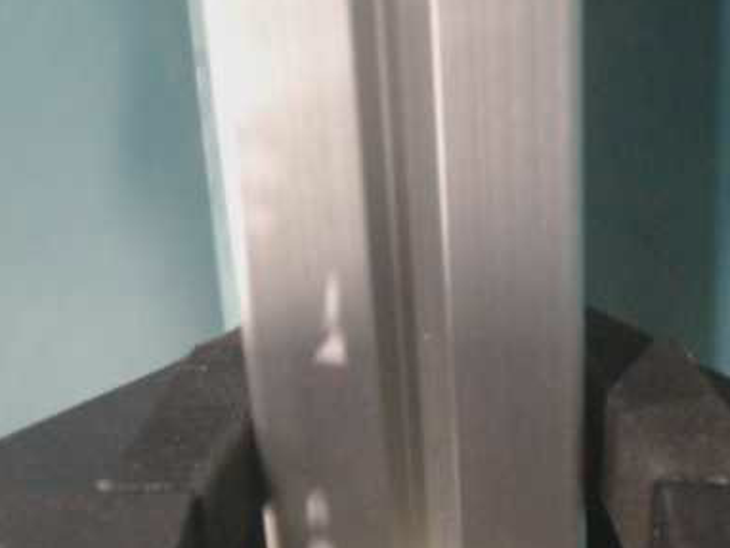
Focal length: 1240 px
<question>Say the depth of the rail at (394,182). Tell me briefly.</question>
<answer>112 mm, roughly.</answer>
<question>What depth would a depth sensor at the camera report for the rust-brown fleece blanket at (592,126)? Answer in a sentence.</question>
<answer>This image doesn't seem to have a rust-brown fleece blanket in it.</answer>
